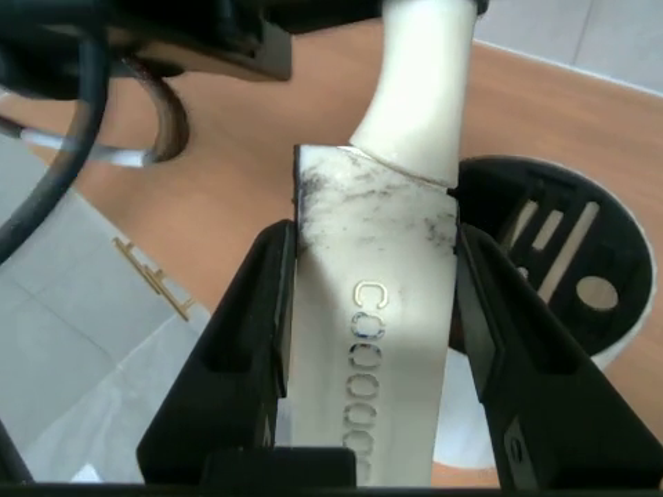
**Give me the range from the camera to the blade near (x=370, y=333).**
127 millimeters

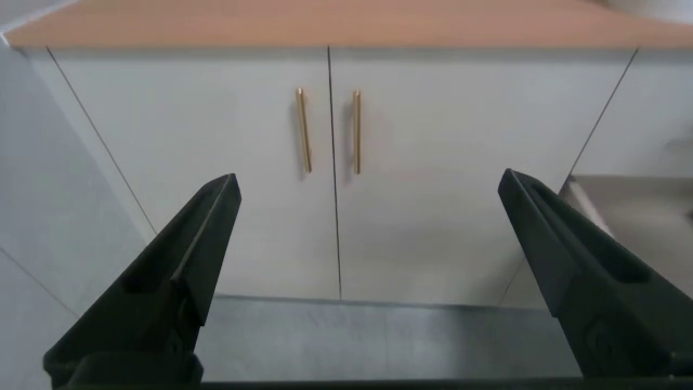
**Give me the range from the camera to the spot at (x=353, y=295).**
937 millimeters

